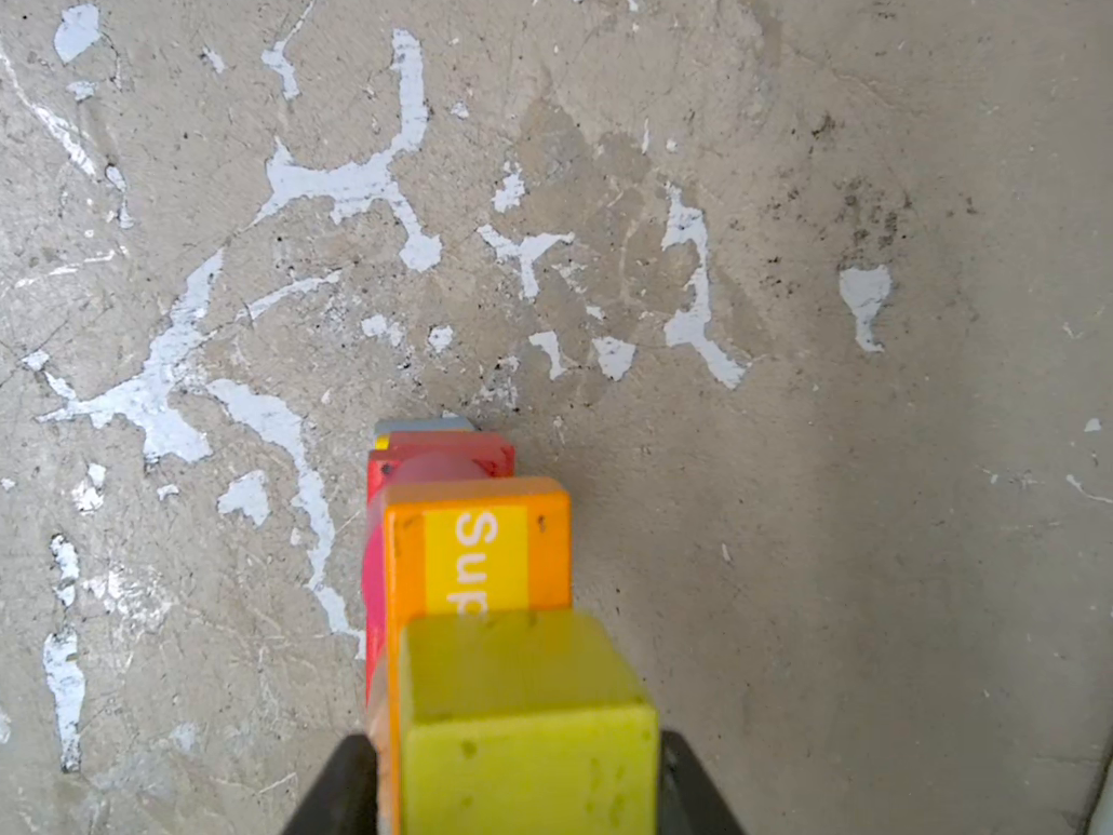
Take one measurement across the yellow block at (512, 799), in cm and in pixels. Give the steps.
True size: about 2.8 cm
Opposite edges: (400, 803), (655, 795)
Size in the image = sqrt((655 - 400)^2 + (803 - 795)^2) = 255 px
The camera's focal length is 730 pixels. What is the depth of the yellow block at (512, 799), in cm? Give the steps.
Distance from the camera = focal length * true size / size in the image = 730 * 2.8 / 255 = 8.0 cm
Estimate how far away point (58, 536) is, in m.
0.223
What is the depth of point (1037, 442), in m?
0.283
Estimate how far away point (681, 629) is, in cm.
26.0
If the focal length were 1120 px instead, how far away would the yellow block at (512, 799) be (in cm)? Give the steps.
Distance from the camera = focal length * true size / size in the image = 1120 * 2.8 / 255 = 12.3 cm
